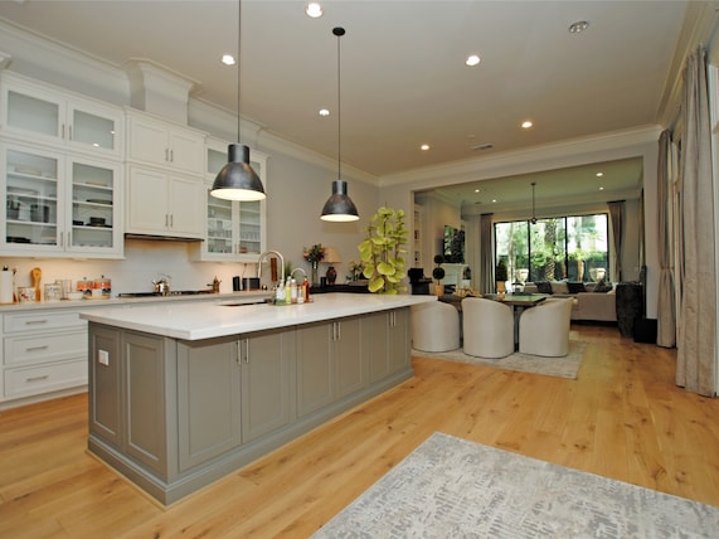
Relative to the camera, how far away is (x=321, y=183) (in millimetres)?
6763

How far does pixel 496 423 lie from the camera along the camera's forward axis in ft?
9.06

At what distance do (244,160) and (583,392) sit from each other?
3640 millimetres

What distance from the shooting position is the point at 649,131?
5.43 meters

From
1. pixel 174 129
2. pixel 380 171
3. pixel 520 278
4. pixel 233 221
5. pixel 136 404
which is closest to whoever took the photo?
pixel 136 404

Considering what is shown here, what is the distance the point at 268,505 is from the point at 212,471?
42 cm

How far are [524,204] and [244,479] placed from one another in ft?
36.7

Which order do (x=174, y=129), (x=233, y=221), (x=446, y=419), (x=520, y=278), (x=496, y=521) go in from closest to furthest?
(x=496, y=521)
(x=446, y=419)
(x=174, y=129)
(x=233, y=221)
(x=520, y=278)

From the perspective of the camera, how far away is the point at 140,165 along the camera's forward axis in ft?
12.8

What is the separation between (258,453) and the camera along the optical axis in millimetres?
2275

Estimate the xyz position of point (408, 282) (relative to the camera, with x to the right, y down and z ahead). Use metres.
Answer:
(1.08, 0.29, 8.03)

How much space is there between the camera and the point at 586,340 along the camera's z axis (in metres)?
6.00

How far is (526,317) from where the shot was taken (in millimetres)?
4922

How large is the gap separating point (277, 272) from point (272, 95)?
2.53 meters

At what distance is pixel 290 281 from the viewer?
3.20 m

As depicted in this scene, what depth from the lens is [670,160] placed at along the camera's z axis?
515 centimetres

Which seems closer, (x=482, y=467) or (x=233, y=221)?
(x=482, y=467)

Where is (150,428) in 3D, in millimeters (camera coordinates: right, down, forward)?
(-1111, 847, 1957)

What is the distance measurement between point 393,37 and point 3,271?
13.3 ft

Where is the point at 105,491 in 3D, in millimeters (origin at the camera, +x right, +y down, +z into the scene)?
(-1354, 1183, 1963)

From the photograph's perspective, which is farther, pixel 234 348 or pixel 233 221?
pixel 233 221

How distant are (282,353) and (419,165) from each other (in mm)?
5810

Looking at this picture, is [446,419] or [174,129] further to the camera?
[174,129]
